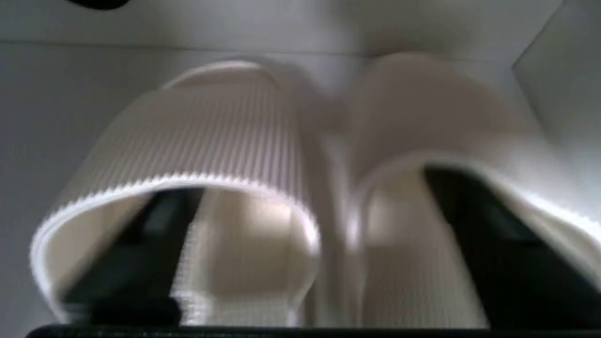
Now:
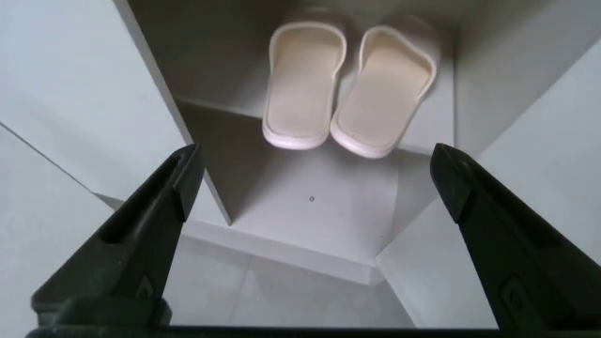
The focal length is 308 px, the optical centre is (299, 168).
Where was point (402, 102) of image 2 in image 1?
out of view
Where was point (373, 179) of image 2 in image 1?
out of view
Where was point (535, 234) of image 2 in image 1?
on the gripper
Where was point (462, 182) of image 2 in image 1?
on the gripper
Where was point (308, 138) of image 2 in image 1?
out of view
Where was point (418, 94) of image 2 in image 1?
out of view
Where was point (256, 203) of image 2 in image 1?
out of view
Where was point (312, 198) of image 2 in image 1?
out of view
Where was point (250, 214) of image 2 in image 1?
out of view
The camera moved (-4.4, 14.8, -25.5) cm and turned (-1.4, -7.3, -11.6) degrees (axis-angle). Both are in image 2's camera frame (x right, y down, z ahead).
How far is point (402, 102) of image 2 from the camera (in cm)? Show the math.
Match in image 1: out of view, so can't triangulate
Depth ≈ 28.4 cm
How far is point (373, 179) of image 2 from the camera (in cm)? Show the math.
Match in image 1: out of view, so can't triangulate
Depth ≈ 46.3 cm
